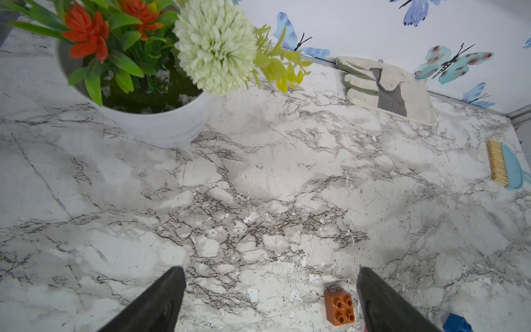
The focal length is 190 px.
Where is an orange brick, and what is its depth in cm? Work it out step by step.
Location: (338, 301)
Endpoints: (326, 310), (353, 306)
Size in pixels = sqrt((353 - 326)^2 + (310 - 306)^2) = 27 px
Actual size: about 3.6 cm
Depth = focal length * actual size / size in pixels = 190 * 3.6 / 27 = 25.3 cm
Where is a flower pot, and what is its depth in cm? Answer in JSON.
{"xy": [166, 129], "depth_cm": 18.4}
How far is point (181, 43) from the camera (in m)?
0.135
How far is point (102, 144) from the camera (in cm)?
24.7
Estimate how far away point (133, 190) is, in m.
0.242
